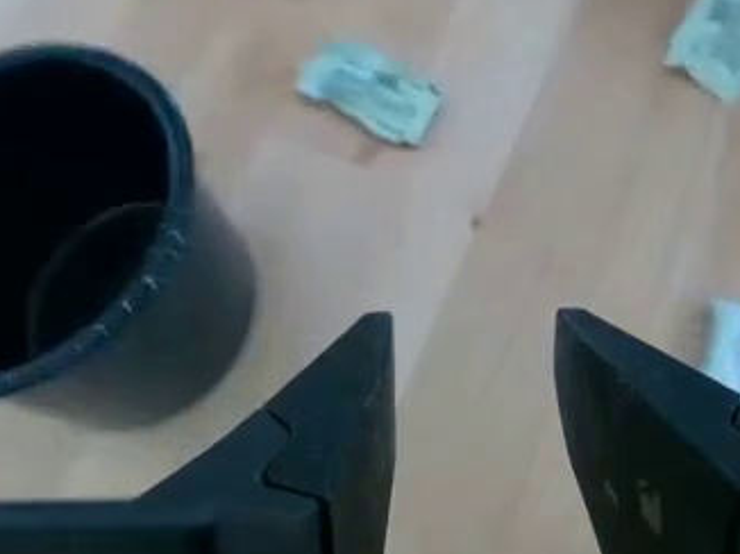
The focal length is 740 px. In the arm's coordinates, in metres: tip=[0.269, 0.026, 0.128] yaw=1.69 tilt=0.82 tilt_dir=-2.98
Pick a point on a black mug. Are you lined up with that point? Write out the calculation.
Black mug: pixel (35, 266)
Where the gripper would land if it went straight down: (456, 464)
Offset right in the image ≈ -0.152 m
Offset up in the image ≈ 0.071 m
Image right, in the arm's axes = (cos(yaw), sin(yaw)) = (cos(1.69), sin(1.69)) = (-0.119, 0.993)
Image up, in the arm's axes = (-sin(yaw), cos(yaw)) = (-0.993, -0.119)
Move = offset right · image right + offset up · image up = -0.152 · (-0.119, 0.993) + 0.071 · (-0.993, -0.119) = (-0.052, -0.159) m
Goal = tip + move = (0.269, 0.026) + (-0.052, -0.159) = (0.217, -0.133) m
Distance to move = √((-0.052)² + (-0.159)²) = 0.167 m
Lined up (within 0.02 m)? 0.167 ≥ 0.02, so no
